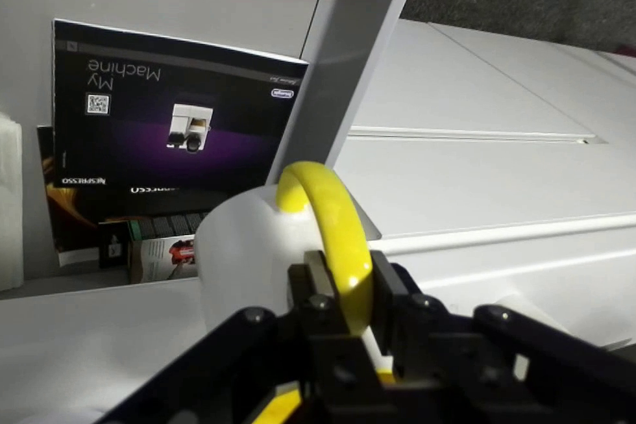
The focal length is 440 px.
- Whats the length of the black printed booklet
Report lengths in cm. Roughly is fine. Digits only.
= 21
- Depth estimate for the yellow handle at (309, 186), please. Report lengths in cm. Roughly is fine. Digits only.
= 17
